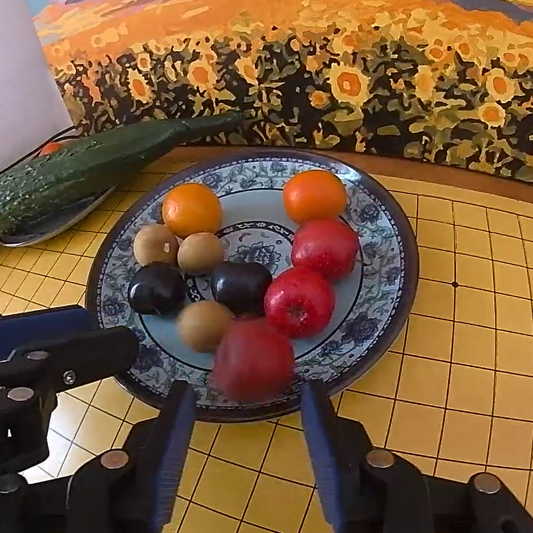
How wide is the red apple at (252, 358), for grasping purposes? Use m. Something like 0.031 meters.
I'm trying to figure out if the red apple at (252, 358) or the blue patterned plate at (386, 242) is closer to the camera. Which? The red apple is nearer the lens.
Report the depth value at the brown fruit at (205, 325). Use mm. It's roughly 157 millimeters from the lens.
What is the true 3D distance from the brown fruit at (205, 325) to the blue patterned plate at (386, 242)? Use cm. 10.1 centimeters or so.
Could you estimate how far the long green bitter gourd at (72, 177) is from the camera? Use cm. Roughly 22.3 centimeters.
